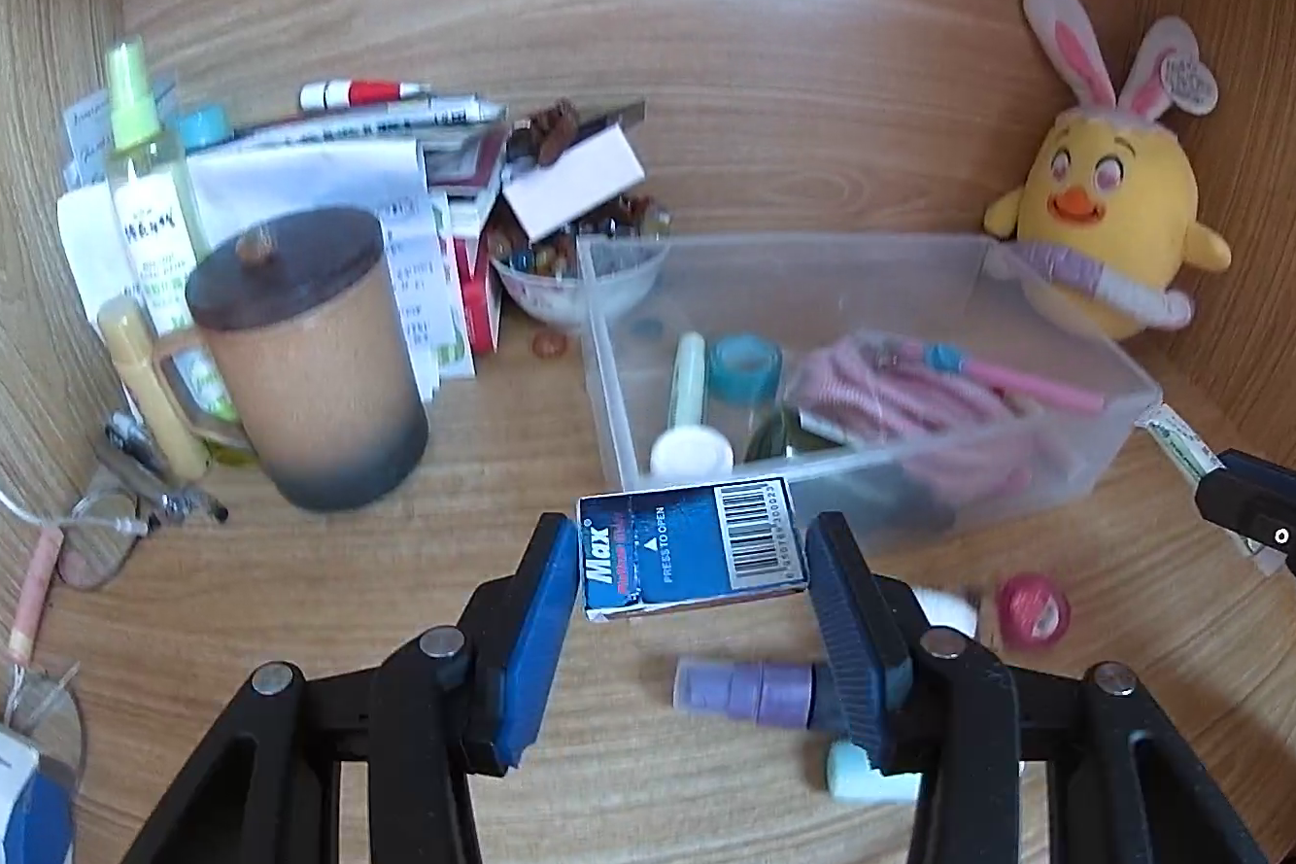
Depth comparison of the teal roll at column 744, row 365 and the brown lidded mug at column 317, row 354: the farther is the teal roll.
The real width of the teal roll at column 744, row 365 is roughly 1.5 in.
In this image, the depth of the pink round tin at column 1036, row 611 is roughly 8.0 in.
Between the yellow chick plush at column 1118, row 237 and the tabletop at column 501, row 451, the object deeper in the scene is the yellow chick plush.
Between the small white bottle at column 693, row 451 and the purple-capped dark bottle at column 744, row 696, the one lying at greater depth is the small white bottle.
